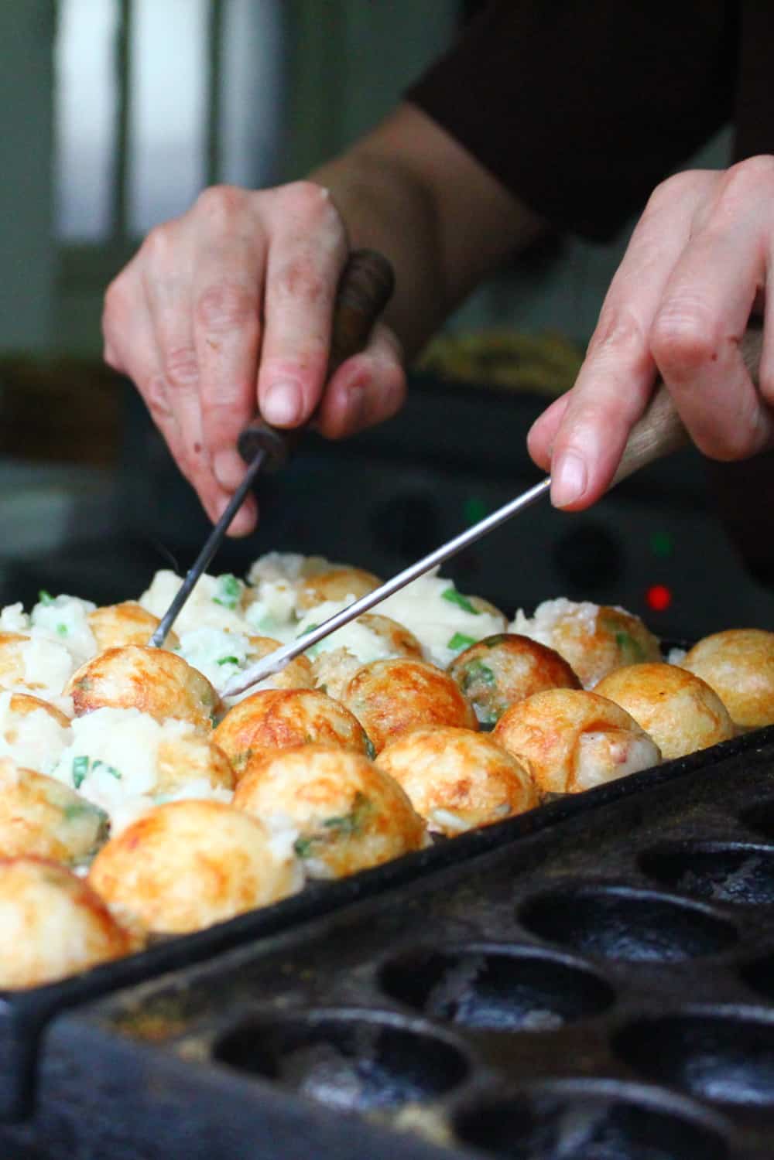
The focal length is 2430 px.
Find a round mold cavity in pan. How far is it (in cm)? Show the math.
Position in the image: (347, 1057)
Opposite edges: (215, 1045), (470, 1069)
Span in pixels = √((470 - 215)² + (1069 - 1045)²) = 256 px
Actual span ≈ 4.2 cm
Distance = focal length × actual span / span in pixels = 2430 × 4.2 / 256 = 39.9 cm
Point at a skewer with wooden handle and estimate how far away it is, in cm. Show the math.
Position in the image: (278, 445)
Opposite edges: (148, 643), (382, 257)
Span in pixels = √((382 - 148)² + (643 - 257)²) = 451 px
Actual span ≈ 12.3 cm
Distance = focal length × actual span / span in pixels = 2430 × 12.3 / 451 = 66.3 cm
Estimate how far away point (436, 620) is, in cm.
61.8
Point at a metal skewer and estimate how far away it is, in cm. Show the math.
Position in the image: (382, 593)
Opposite edges: (222, 695), (549, 484)
Span in pixels = √((549 - 222)² + (695 - 484)²) = 389 px
Actual span ≈ 8.5 cm
Distance = focal length × actual span / span in pixels = 2430 × 8.5 / 389 = 53.1 cm
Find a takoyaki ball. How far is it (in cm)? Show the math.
Position in the image: (193, 868)
Opposite edges: (88, 877), (295, 858)
Span in pixels = √((295 - 88)² + (877 - 858)²) = 208 px
Actual span ≈ 3.6 cm
Distance = focal length × actual span / span in pixels = 2430 × 3.6 / 208 = 42.1 cm
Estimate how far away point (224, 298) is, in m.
0.645
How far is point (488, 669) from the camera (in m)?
0.558
